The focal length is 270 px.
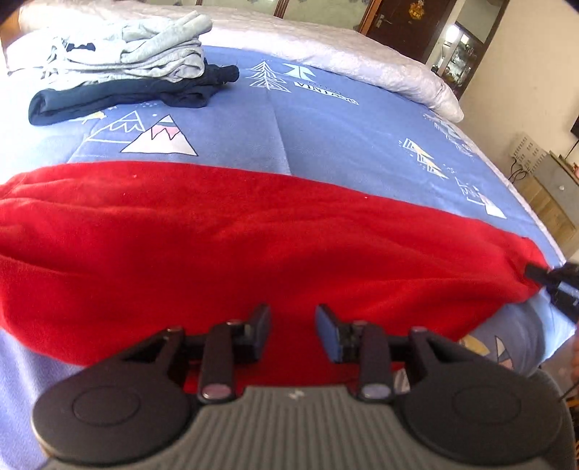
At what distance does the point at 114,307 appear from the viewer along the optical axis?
0.124m

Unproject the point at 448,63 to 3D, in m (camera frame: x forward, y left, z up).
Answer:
(2.056, -1.617, 1.980)

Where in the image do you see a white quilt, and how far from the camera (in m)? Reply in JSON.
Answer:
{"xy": [344, 62], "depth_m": 0.740}

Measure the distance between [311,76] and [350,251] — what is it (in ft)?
2.169

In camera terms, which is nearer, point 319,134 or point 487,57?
point 319,134

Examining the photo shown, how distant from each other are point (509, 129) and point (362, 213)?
1882 mm

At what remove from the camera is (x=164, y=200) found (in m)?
0.173

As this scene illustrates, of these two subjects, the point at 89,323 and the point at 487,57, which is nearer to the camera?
the point at 89,323

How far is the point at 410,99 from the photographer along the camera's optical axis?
0.891 metres

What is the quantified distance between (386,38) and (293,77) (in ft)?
6.448

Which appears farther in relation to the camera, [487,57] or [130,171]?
[487,57]

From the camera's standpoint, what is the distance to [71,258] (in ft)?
0.410

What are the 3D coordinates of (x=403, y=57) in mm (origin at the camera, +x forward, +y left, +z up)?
(911, -466, 840)

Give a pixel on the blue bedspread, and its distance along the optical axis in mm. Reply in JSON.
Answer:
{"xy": [326, 130], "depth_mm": 405}

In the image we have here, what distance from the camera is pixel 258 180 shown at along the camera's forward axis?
0.223m

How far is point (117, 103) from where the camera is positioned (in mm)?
291

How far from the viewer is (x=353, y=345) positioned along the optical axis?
0.315 feet

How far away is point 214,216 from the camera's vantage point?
0.177 m
